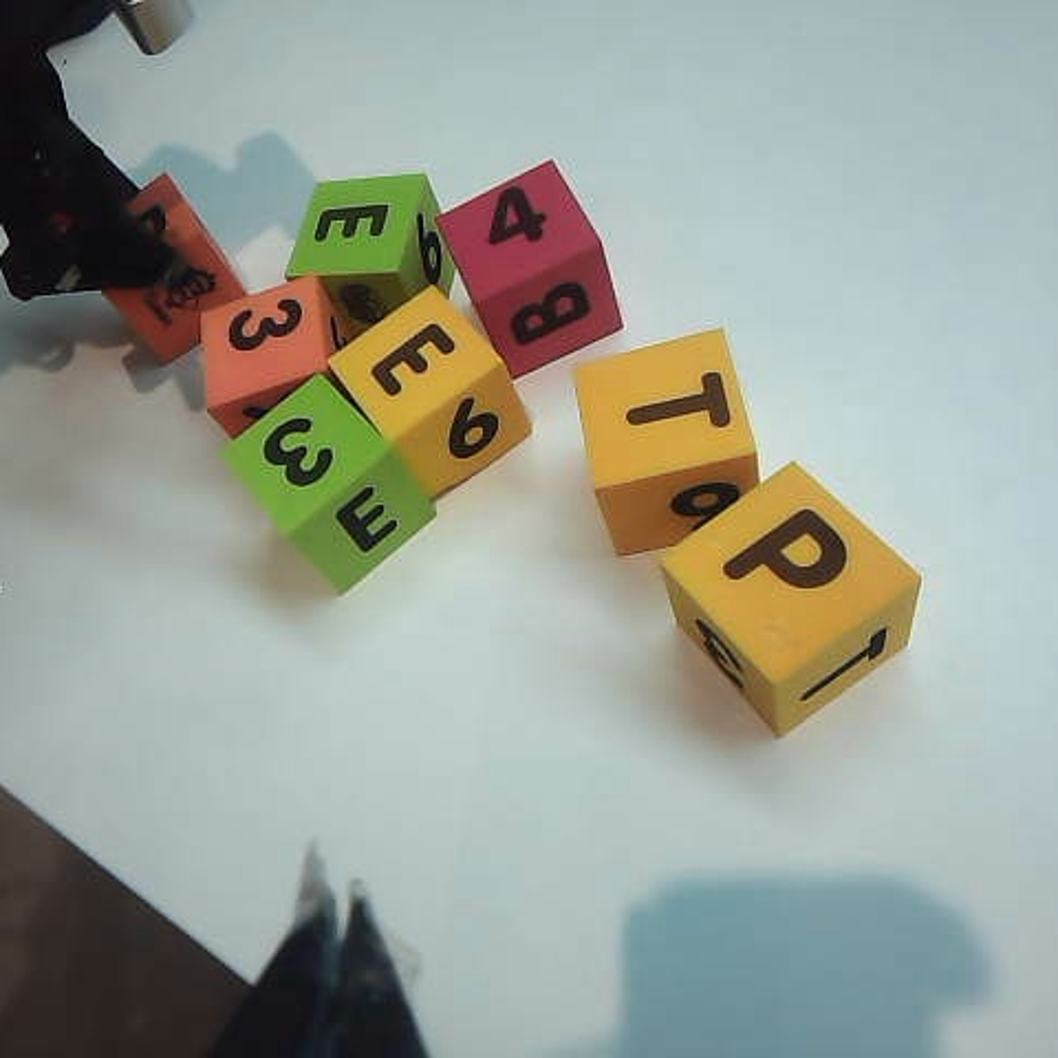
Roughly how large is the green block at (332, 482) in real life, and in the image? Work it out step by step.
Actual span ≈ 7.0 cm
Edges: (273, 409), (389, 553)
Apparent span = √((389 − 273)² + (553 − 409)²) = 185 px
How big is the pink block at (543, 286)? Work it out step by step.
Actual span ≈ 6.9 cm
Edges: (497, 188), (573, 349)
Apparent span = √((573 − 497)² + (349 − 188)²) = 178 px
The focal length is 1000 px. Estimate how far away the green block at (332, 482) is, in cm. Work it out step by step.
Depth = focal length × actual span / apparent span = 1000 × 7.0 / 185 = 37.8 cm
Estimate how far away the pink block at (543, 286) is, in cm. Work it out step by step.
Depth = focal length × actual span / apparent span = 1000 × 6.9 / 178 = 38.8 cm
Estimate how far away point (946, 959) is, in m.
0.272
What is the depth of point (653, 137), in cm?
44.5
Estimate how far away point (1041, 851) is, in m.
0.276
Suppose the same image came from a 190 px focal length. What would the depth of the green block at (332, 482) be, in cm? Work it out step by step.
Depth = focal length × actual span / apparent span = 190 × 7.0 / 185 = 7.2 cm
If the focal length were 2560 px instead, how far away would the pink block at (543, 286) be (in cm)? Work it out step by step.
Depth = focal length × actual span / apparent span = 2560 × 6.9 / 178 = 99.2 cm
